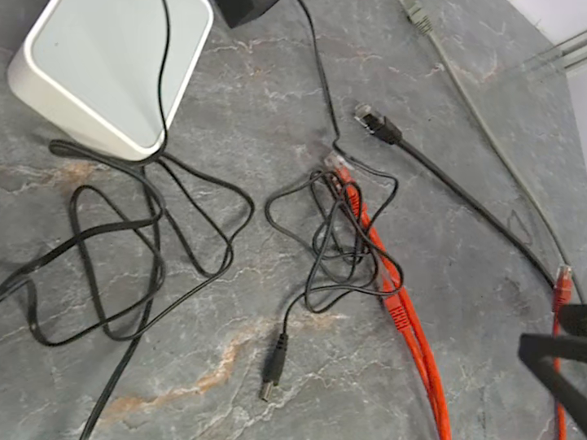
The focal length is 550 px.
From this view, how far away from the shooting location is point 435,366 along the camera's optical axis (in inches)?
15.88

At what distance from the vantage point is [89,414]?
0.208 m

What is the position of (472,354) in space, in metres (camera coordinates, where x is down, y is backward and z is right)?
(0.098, -0.442, 0.135)

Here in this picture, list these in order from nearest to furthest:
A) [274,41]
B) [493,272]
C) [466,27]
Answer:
[274,41]
[493,272]
[466,27]

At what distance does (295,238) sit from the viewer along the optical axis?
33.2 cm

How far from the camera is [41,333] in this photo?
208 mm

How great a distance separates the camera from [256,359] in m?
0.285

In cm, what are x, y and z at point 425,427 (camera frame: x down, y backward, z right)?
(13.0, -37.4, 8.5)

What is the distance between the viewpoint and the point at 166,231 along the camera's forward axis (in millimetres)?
267

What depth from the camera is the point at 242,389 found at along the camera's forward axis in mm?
274

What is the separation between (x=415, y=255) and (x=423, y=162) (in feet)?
0.236

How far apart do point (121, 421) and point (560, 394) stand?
0.229 metres

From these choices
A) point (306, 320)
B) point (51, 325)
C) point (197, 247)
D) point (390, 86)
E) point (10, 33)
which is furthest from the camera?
point (390, 86)

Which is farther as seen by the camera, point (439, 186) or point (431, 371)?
point (439, 186)

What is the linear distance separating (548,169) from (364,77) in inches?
13.00

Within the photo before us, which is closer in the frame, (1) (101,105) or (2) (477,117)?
(1) (101,105)

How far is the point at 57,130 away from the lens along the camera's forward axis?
0.780 feet

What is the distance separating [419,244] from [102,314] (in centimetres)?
26.7

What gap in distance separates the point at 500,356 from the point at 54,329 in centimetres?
37.7

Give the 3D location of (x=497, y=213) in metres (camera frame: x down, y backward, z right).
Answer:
(-0.004, -0.541, 0.185)

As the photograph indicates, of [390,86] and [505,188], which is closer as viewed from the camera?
[390,86]

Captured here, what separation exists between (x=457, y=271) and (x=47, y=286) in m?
0.336

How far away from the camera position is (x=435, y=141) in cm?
49.0
